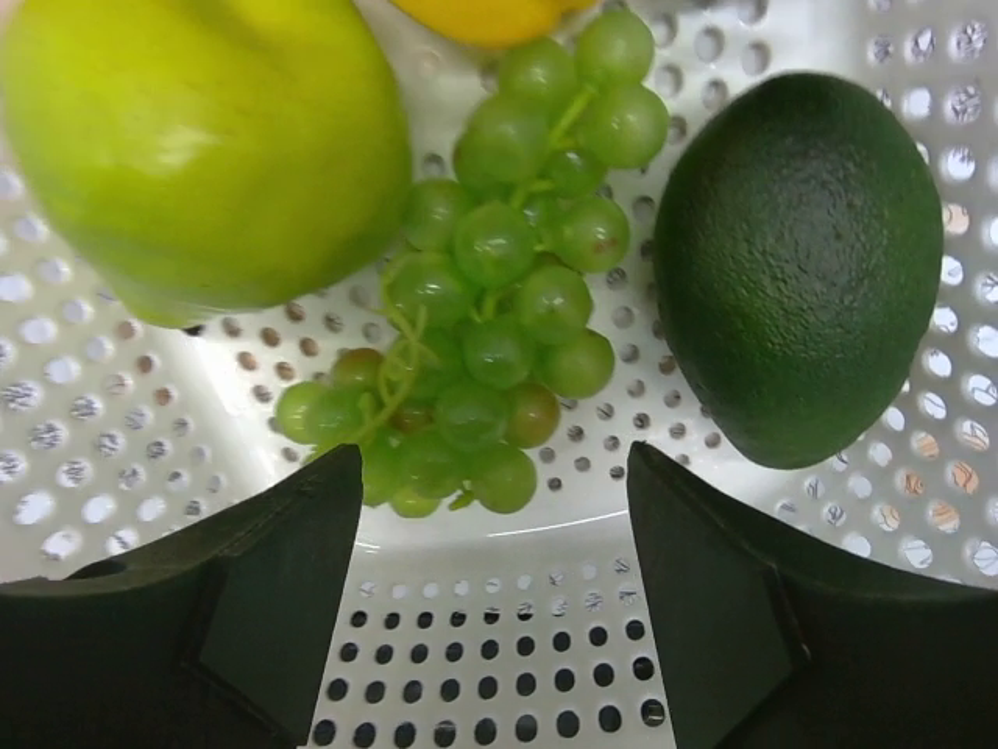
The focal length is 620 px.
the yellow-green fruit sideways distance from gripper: 4.5 centimeters left
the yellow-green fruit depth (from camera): 9.9 centimeters
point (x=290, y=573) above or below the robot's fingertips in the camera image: below
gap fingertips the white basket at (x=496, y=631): 7.7 centimeters
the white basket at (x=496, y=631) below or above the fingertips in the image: below
